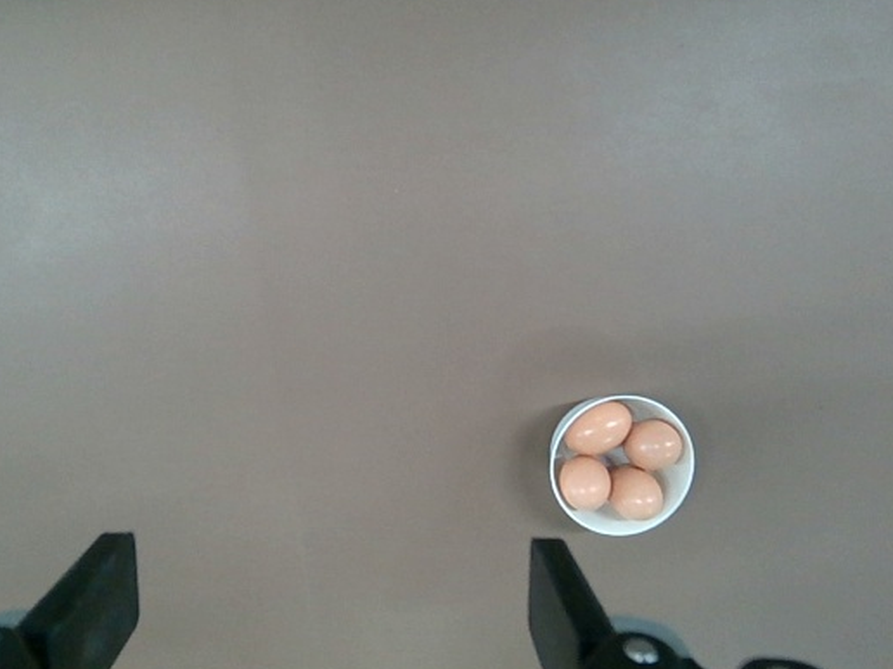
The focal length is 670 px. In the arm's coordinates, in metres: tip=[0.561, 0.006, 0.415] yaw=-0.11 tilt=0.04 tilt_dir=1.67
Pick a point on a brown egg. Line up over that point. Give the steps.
Brown egg: at (653, 445)
Spot straight below the gripper: (370, 341)
Error right in the image ≈ 0.227 m
Error up in the image ≈ -0.083 m
Image right, in the arm's axes = (cos(yaw), sin(yaw)) = (cos(-0.11), sin(-0.11)) = (0.994, -0.110)
Image up, in the arm's axes = (-sin(yaw), cos(yaw)) = (0.110, 0.994)
Move = error right × image right + error up × image up = 0.227 × (0.994, -0.110) + (-0.083) × (0.110, 0.994) = (0.217, -0.107) m
Target = tip + move = (0.561, 0.006) + (0.217, -0.107) = (0.778, -0.101) m
Length of the move = √(0.217² + (-0.107)²) = 0.242 m
Lined up before moving (within 0.02 m)? 0.242 ≥ 0.02, so no
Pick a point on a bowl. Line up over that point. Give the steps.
Bowl: at (604, 521)
Spot straight below the gripper: (370, 341)
Error right in the image ≈ 0.190 m
Error up in the image ≈ -0.146 m
Image right, in the arm's axes = (cos(yaw), sin(yaw)) = (cos(-0.11), sin(-0.11)) = (0.994, -0.110)
Image up, in the arm's axes = (-sin(yaw), cos(yaw)) = (0.110, 0.994)
Move = error right × image right + error up × image up = 0.190 × (0.994, -0.110) + (-0.146) × (0.110, 0.994) = (0.173, -0.166) m
Target = tip + move = (0.561, 0.006) + (0.173, -0.166) = (0.734, -0.160) m
Length of the move = √(0.173² + (-0.166)²) = 0.240 m
Lined up before moving (within 0.02 m)? 0.240 ≥ 0.02, so no
